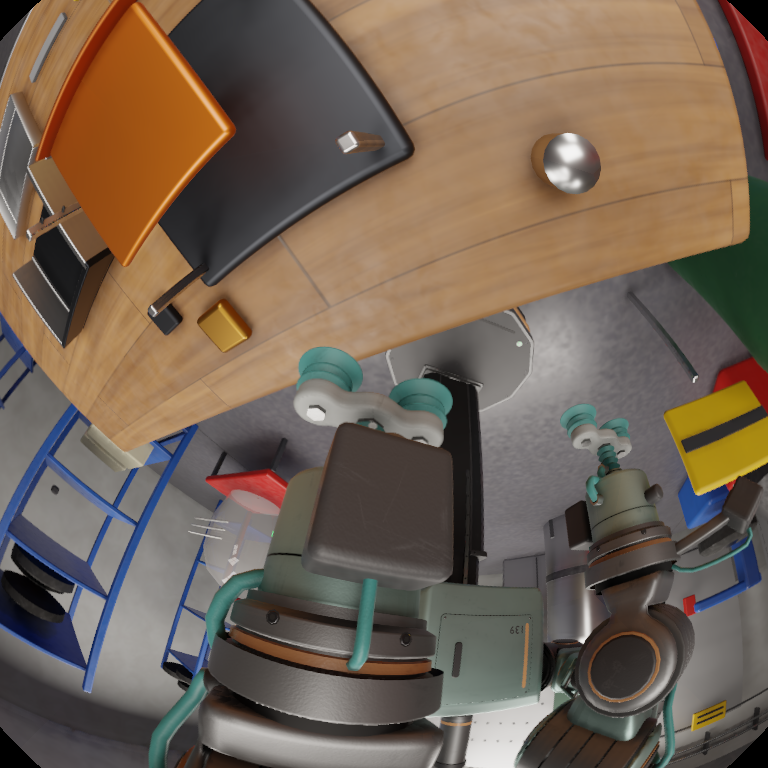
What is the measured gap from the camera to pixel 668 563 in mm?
108

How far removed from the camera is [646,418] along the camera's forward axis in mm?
1471

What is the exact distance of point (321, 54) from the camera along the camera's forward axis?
0.141 meters

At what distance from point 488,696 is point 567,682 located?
0.502 ft

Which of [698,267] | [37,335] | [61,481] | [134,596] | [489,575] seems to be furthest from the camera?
[489,575]

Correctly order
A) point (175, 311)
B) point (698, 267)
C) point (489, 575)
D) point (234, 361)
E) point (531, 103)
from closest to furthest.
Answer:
point (531, 103) → point (175, 311) → point (234, 361) → point (698, 267) → point (489, 575)

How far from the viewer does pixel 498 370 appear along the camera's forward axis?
1.112 m

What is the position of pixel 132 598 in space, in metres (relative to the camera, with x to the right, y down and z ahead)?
(-3.406, 2.905, 2.480)

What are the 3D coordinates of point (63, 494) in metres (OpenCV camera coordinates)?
(-4.010, 1.383, 2.201)

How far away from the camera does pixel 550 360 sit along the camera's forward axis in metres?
1.334

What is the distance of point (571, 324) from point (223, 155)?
1.381 m

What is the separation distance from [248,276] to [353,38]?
0.279m

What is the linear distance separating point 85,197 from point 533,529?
3.609m

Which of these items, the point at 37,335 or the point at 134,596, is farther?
the point at 134,596

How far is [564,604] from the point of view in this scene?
1.877 metres

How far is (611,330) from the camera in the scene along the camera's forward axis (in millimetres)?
1150

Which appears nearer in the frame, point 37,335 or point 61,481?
point 37,335

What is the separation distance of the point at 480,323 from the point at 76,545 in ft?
15.972

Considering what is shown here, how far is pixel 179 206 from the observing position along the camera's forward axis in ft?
0.799

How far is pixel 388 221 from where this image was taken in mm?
264

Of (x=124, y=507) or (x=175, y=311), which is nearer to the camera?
(x=175, y=311)

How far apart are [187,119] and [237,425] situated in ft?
7.605

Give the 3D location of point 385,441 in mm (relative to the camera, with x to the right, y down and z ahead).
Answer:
(0, 14, 75)
